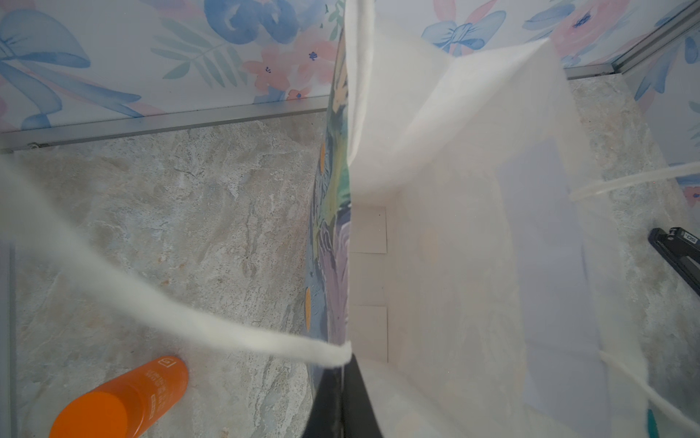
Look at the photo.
- what depth is point column 251, row 41 at
[A] 156 mm [B] 308 mm
- B
- How far from point column 72, row 289 is point column 511, row 36?
[A] 733 mm [B] 211 mm [C] 393 mm
- A
- What's the range from the camera to point column 72, row 289?
[A] 135 mm [B] 290 mm [C] 63 mm
- B
- how far is it point column 214, row 82 to point column 67, row 152
[A] 208 mm [B] 426 mm
- A
- Tell me: point column 346, row 414 or point column 511, row 36, which is nearer the camera?
[A] point column 346, row 414 [B] point column 511, row 36
- A
